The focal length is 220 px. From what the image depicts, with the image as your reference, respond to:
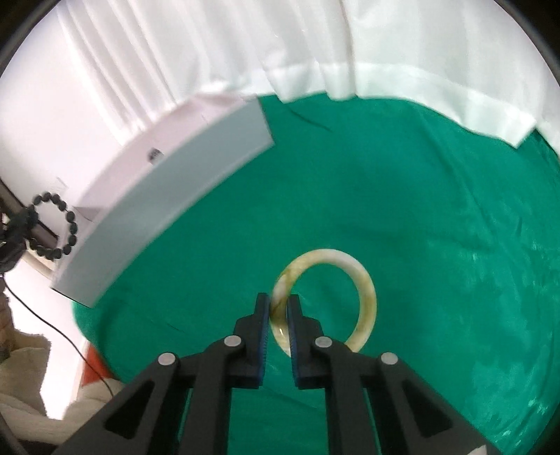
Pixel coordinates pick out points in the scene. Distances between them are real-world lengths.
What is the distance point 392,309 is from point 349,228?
0.102m

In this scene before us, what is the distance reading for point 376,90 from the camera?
14.17 inches

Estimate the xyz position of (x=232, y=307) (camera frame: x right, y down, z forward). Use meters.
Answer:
(-0.049, 0.073, 0.223)

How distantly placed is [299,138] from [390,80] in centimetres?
26.8

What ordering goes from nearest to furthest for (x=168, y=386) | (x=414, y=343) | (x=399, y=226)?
1. (x=168, y=386)
2. (x=414, y=343)
3. (x=399, y=226)

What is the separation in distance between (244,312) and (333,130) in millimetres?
334

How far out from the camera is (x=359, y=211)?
240mm

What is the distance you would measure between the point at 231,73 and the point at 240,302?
0.630 meters

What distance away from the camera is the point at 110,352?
22.9 centimetres

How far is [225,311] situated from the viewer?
8.77 inches

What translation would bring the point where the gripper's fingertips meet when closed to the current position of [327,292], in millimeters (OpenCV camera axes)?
(48, 14, 73)

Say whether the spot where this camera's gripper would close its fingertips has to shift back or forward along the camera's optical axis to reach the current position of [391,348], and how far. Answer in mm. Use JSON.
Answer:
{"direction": "forward", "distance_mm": 25}

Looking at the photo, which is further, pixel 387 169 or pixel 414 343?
pixel 387 169

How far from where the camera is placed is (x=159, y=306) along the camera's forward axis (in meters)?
0.249

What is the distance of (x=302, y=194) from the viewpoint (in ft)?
0.925

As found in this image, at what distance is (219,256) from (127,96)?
985mm

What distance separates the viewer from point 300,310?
11.1cm

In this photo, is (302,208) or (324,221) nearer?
(324,221)

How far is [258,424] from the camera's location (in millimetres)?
147

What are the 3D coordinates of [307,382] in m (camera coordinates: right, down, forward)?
(0.011, 0.054, 0.068)

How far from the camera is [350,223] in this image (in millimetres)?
236

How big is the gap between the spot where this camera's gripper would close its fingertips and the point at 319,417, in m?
0.125

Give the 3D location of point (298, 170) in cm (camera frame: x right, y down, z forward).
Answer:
(3.1, -10.4, 31.1)

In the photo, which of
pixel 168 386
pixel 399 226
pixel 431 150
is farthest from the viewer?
pixel 431 150

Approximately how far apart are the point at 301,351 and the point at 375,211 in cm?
20.3

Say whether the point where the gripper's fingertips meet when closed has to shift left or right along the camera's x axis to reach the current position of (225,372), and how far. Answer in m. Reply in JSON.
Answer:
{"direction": "left", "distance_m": 0.020}
